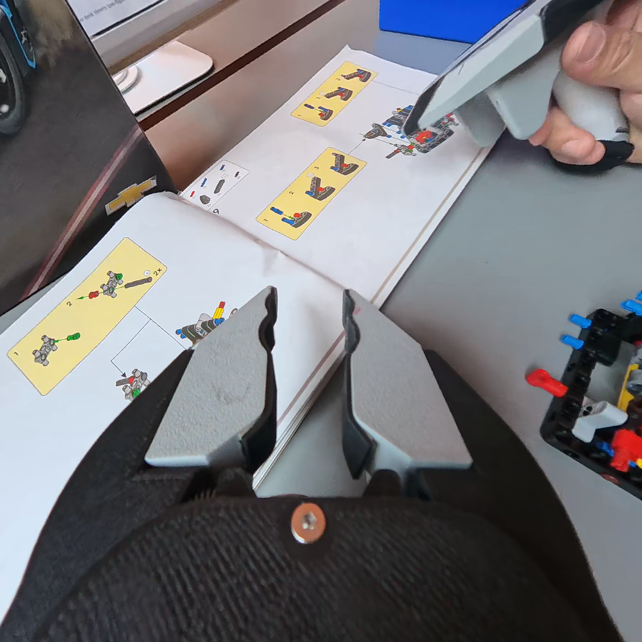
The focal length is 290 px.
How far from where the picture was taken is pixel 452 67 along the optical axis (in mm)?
174

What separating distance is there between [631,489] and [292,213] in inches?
9.56

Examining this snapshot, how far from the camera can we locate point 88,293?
196mm

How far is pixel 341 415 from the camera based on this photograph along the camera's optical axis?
0.164m

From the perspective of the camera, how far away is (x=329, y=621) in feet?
0.132

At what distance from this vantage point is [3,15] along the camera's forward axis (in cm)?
12.9

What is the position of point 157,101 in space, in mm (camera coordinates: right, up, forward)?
(-180, 240, 312)

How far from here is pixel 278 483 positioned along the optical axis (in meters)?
0.150

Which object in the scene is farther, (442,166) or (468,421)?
(442,166)

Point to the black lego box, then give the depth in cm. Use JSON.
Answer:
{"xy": [37, 158], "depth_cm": 16.7}

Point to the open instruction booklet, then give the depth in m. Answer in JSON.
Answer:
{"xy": [340, 241], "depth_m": 0.211}

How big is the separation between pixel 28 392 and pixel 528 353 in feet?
0.980

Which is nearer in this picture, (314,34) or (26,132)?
(26,132)

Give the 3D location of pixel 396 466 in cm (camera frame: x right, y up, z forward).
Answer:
(1.6, -3.2, 6.5)

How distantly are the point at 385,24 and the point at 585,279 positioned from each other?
36.6cm

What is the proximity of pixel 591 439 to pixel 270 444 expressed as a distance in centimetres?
15.9

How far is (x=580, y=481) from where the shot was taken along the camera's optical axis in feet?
0.478

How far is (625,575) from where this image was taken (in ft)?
0.426

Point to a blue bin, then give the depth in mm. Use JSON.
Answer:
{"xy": [453, 3], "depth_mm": 302}

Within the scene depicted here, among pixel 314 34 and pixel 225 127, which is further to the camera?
pixel 314 34
